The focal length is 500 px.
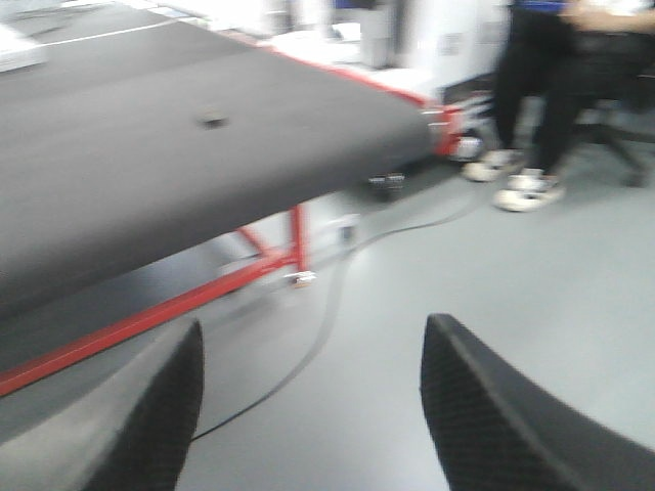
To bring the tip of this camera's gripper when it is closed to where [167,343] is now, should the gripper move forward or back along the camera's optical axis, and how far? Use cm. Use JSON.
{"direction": "back", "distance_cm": 2.0}

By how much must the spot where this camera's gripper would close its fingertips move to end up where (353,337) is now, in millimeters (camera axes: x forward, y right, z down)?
(1303, 108, 293)

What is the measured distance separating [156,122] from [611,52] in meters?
1.767

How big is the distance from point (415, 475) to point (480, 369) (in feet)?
4.019

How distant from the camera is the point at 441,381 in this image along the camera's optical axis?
113 millimetres

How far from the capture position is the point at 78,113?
42.61 inches

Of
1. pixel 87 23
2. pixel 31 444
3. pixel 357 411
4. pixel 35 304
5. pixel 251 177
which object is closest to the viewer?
pixel 31 444

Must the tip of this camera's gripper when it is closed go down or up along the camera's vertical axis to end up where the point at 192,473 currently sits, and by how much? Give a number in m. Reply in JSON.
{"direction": "down", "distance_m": 0.517}

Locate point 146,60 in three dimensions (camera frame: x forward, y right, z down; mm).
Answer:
(1453, -478, -459)

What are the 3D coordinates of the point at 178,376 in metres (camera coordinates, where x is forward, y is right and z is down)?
(0.099, -0.026, 0.030)

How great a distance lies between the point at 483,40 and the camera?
7.238ft

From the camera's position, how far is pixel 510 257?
1.697m

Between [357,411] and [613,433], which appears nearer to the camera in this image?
[613,433]

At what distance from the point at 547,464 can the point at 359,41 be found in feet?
7.592

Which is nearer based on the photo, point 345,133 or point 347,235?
point 345,133

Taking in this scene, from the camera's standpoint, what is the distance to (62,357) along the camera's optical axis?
131.8cm

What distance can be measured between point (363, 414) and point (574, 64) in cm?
158.6

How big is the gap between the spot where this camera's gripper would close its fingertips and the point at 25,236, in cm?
55.9

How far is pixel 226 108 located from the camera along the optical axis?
1.049 meters

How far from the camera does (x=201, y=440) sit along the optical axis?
117.6 centimetres

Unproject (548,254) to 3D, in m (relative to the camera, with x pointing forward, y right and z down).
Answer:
(1.715, 0.783, 0.108)

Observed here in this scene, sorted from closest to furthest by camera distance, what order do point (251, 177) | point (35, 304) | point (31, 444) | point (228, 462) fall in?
point (31, 444) → point (35, 304) → point (251, 177) → point (228, 462)

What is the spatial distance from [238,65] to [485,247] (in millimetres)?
1018

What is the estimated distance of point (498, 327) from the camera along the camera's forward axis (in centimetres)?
143.2

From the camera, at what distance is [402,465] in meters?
1.185

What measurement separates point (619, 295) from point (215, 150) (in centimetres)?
132.2

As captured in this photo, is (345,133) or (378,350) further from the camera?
(378,350)
